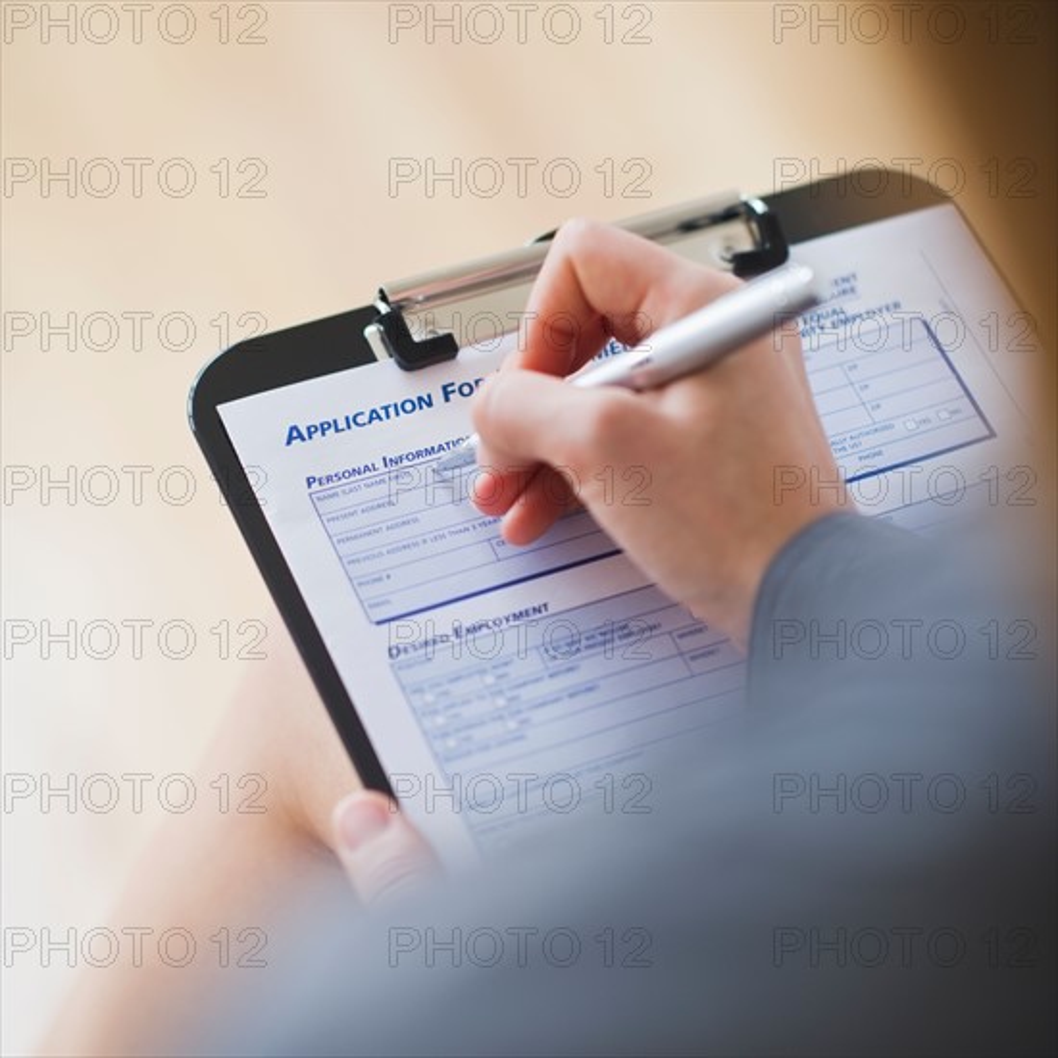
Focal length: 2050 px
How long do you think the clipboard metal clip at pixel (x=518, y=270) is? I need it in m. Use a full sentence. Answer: At full length, the clipboard metal clip at pixel (x=518, y=270) measures close to 0.126 m.
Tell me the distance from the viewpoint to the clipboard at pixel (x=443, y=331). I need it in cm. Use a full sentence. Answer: In this image, the depth of the clipboard at pixel (x=443, y=331) is roughly 60.1 cm.
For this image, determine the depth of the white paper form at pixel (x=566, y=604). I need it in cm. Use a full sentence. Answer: The white paper form at pixel (x=566, y=604) appears at a camera distance of 56.8 cm.
